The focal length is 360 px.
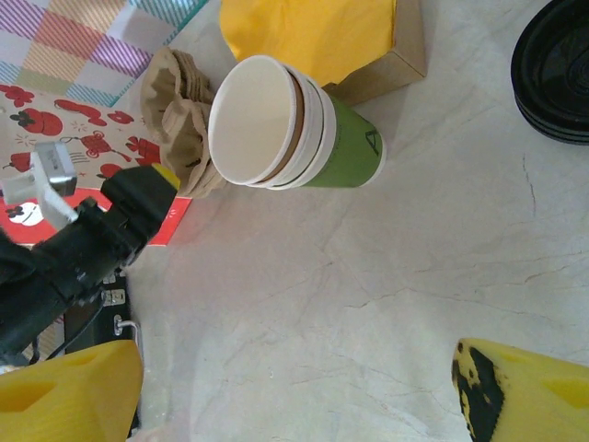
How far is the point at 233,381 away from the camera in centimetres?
47.2

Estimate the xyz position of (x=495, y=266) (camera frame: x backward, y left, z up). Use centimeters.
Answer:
(-26.8, -15.3, -3.3)

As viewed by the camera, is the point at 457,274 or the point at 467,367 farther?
the point at 457,274

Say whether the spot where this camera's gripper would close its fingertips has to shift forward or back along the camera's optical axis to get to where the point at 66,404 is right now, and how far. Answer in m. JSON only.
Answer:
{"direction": "back", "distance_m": 0.028}

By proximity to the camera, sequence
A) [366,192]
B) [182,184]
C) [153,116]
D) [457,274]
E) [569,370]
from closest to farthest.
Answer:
1. [569,370]
2. [457,274]
3. [366,192]
4. [182,184]
5. [153,116]

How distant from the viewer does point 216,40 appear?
1.728 feet

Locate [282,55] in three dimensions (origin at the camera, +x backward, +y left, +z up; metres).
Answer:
(-0.379, 0.009, 0.175)

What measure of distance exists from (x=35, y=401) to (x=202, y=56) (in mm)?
573

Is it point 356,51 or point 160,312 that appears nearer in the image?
point 356,51

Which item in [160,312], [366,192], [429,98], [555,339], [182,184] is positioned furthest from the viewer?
[160,312]

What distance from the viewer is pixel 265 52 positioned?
0.40 metres

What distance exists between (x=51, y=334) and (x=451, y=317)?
2.663ft

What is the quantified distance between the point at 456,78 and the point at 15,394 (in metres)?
0.33

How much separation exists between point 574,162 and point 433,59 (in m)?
0.14

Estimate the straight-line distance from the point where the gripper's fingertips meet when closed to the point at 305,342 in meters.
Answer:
0.31

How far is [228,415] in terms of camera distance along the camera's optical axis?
475 millimetres

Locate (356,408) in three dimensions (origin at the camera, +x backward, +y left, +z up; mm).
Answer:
(-344, -64, -178)

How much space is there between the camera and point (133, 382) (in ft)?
0.30

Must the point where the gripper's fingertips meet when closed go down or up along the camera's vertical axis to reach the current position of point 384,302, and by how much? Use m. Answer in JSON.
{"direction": "down", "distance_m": 0.038}

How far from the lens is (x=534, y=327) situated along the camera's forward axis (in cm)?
25.0

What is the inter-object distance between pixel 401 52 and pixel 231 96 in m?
0.14

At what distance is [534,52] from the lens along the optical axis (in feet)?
0.71

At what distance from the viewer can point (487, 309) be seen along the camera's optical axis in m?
0.27

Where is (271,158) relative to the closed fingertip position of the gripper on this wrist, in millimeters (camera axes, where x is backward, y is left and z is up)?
(-137, 14, 75)

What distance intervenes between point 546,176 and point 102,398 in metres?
0.29

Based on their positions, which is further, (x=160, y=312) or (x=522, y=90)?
(x=160, y=312)

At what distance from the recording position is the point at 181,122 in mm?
457
